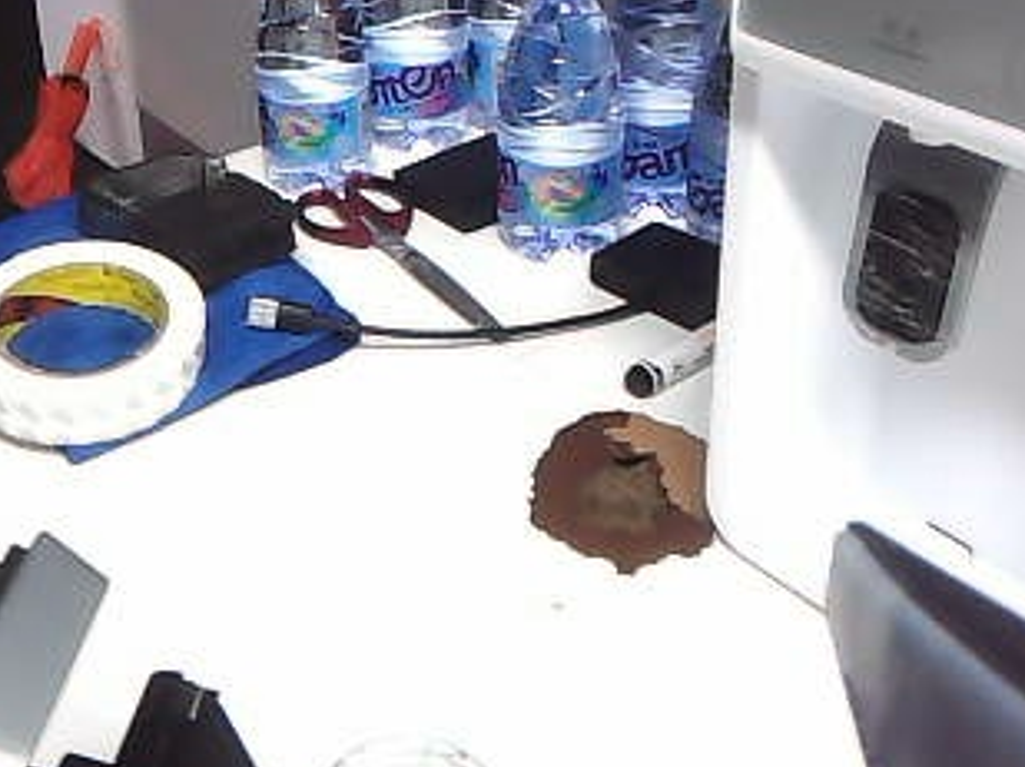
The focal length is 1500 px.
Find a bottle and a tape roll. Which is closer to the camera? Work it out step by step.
Bottle: pixel (558, 101), depth ≈ 79.6 cm
Tape roll: pixel (34, 403), depth ≈ 67.1 cm
Compare the depths: 67.1 < 79.6
Closer to the camera: tape roll
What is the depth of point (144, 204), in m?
0.81
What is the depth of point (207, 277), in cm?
77.5
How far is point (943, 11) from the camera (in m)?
0.44
